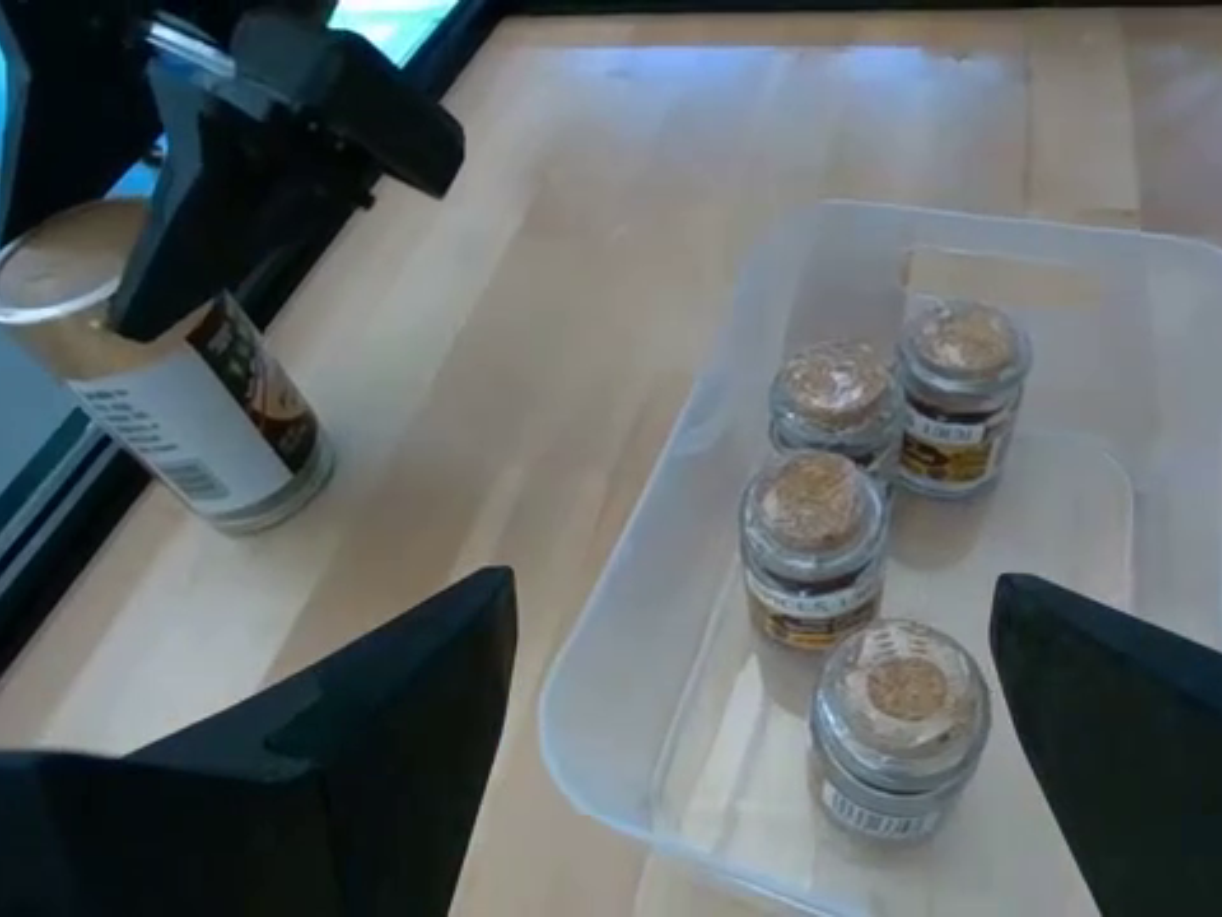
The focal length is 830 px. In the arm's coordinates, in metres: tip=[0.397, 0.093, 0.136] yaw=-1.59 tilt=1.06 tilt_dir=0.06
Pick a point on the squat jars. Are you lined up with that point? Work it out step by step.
Squat jars: pixel (813, 546)
Where the gripper would land, going straight down: (777, 884)
Error right in the picture: about 0.018 m
Error up in the picture: about 0.066 m
Picture right, in the arm's axes = (cos(yaw), sin(yaw)) = (cos(-1.59), sin(-1.59)) = (-0.019, -1.000)
Picture up, in the arm's axes = (-sin(yaw), cos(yaw)) = (1.000, -0.019)
Move = error right * picture right + error up * picture up = 0.018 * (-0.019, -1.000) + 0.066 * (1.000, -0.019) = (0.066, -0.019) m
Target = tip + move = (0.397, 0.093) + (0.066, -0.019) = (0.463, 0.074) m
Distance to move = sqrt(0.066^2 + (-0.019)^2) = 0.069 m
Lined up (within 0.02 m)? 0.069 >= 0.02, so no
